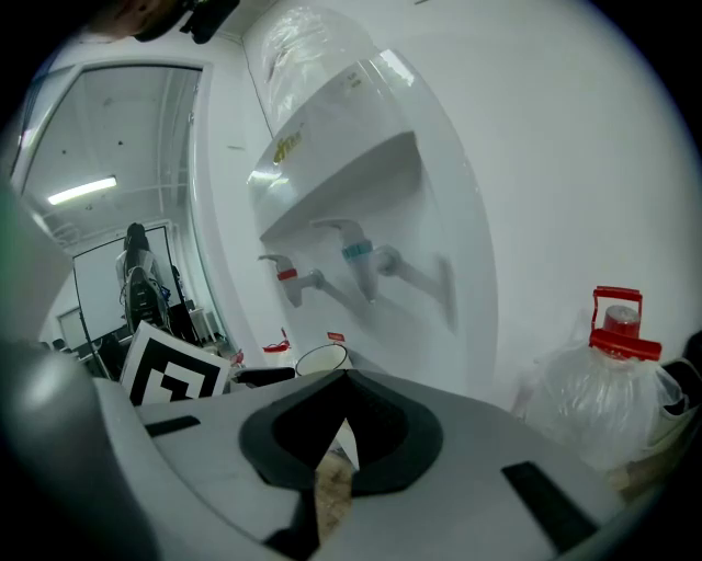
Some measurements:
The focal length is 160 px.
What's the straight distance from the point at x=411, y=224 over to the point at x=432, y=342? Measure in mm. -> Straight line: 115 mm.
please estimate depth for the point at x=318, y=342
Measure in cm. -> Estimated at 27.5 cm.
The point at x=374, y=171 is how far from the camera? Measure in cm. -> It's about 11.6 cm away.
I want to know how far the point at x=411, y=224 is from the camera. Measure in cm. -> Close to 12.8 cm.
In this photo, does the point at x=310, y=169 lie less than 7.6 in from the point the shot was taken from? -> Yes.
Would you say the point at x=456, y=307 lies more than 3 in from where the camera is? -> Yes.
